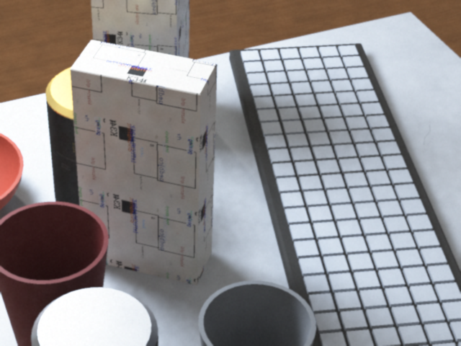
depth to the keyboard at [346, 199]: 34.7 inches.
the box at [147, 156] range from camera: 29.9 inches.
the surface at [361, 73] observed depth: 40.3 inches.
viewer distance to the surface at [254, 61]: 40.7 inches.
